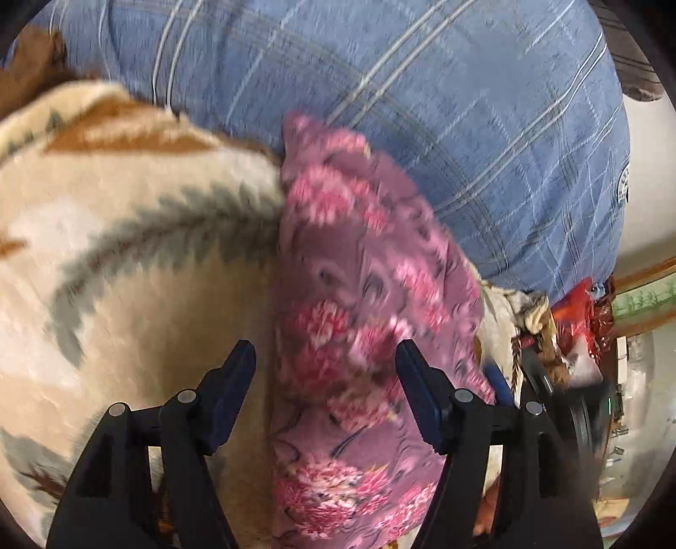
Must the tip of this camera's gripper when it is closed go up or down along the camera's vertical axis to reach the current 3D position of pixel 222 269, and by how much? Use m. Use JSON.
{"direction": "up", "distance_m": 0.040}

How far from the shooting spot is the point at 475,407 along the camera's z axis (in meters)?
0.063

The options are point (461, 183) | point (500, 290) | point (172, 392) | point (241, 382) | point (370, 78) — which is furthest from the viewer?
point (500, 290)

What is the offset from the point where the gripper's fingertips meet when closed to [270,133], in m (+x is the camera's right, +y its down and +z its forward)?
(-0.044, -0.143, 0.038)

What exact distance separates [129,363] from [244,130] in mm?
172

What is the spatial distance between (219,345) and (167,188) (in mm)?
99

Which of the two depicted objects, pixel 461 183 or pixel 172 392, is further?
pixel 461 183

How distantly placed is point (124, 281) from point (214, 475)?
4.61 inches

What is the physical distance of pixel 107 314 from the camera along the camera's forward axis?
9.5cm

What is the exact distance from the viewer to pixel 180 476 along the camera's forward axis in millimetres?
39

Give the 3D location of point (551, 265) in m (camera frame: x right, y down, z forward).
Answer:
(0.408, -0.023, 0.345)

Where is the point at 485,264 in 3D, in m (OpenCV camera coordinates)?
(0.247, -0.021, 0.356)

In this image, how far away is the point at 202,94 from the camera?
0.131m

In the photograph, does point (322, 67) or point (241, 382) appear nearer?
point (241, 382)

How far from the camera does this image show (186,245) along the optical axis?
13.2 cm

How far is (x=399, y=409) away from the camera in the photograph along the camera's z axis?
0.106m

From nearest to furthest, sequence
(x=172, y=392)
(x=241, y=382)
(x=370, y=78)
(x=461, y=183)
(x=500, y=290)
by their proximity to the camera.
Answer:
(x=241, y=382)
(x=172, y=392)
(x=370, y=78)
(x=461, y=183)
(x=500, y=290)

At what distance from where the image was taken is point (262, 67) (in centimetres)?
12.3

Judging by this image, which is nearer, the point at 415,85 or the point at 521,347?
the point at 415,85

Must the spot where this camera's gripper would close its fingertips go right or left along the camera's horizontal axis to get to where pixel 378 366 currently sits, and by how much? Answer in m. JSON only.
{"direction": "right", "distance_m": 0.022}

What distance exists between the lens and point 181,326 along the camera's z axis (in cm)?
11.9

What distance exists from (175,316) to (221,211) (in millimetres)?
71

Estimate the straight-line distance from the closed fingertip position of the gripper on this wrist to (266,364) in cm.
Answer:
4.2

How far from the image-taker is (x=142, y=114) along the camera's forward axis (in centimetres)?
12.4

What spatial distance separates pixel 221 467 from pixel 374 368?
105mm

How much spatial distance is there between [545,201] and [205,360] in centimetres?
39.6

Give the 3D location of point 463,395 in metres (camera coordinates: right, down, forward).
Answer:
(0.044, 0.038, 0.070)
